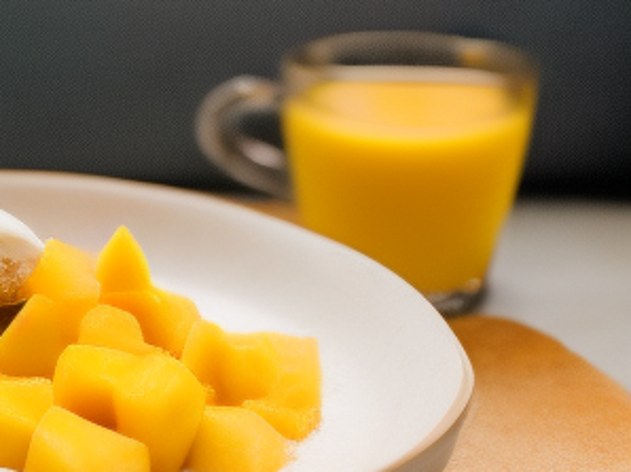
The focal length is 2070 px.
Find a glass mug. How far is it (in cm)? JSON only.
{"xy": [390, 147], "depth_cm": 60.4}
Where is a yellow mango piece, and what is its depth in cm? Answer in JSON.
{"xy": [85, 460], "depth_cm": 42.7}
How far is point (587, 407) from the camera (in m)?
0.521
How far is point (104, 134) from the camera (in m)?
0.736
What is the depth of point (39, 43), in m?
0.722
